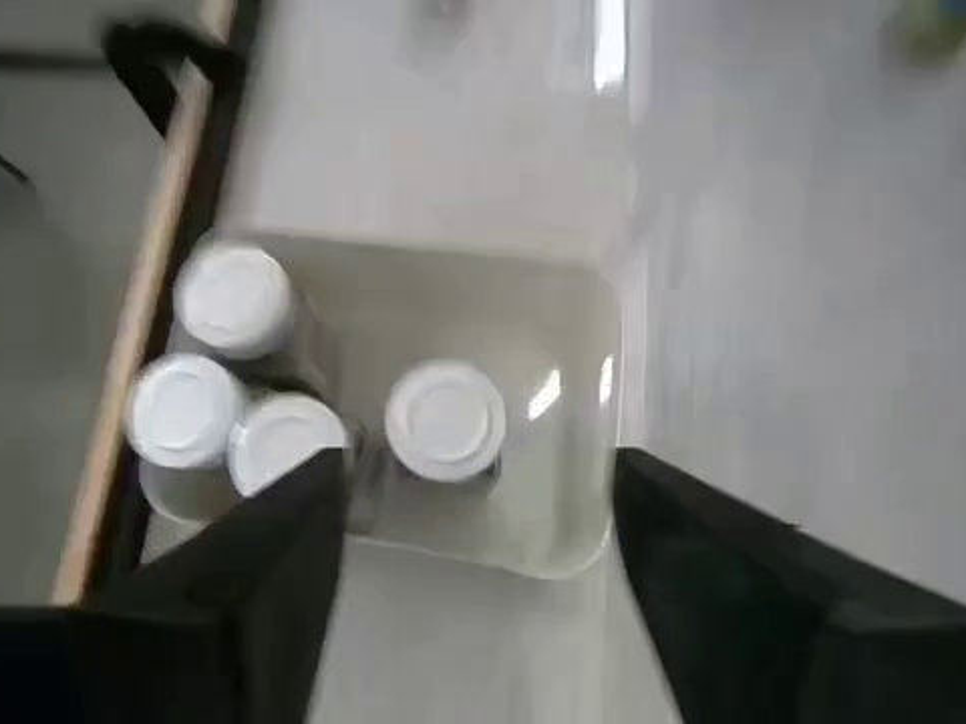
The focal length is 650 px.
the tray near (554, 435) left/right of gripper: Right.
